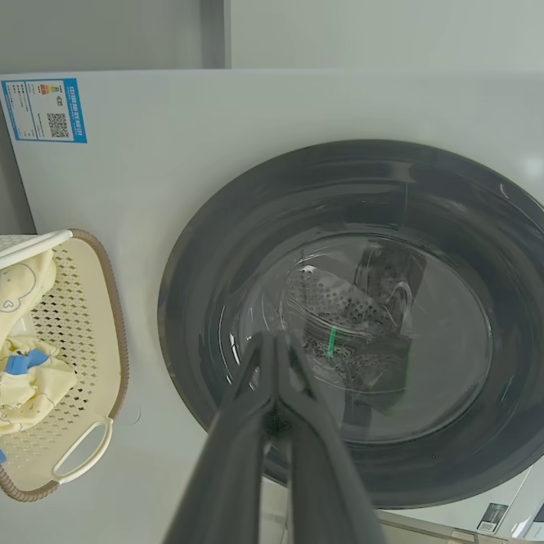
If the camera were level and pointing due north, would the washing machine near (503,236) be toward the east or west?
east

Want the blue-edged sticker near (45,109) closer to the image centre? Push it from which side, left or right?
left

